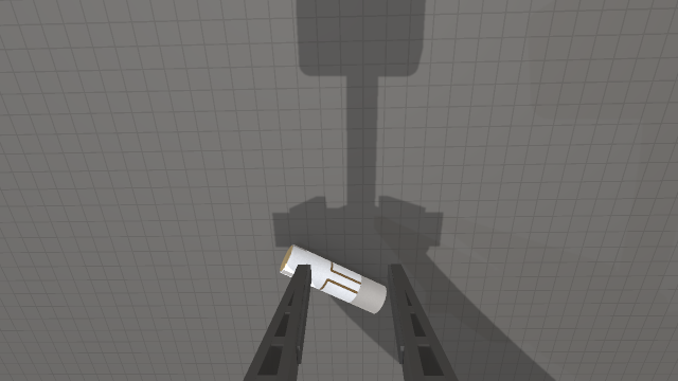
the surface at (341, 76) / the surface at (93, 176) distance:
15 cm
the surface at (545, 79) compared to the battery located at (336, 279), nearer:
the surface at (545, 79)
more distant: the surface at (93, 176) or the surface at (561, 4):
the surface at (93, 176)
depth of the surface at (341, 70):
21 cm
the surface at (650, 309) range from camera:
27 cm
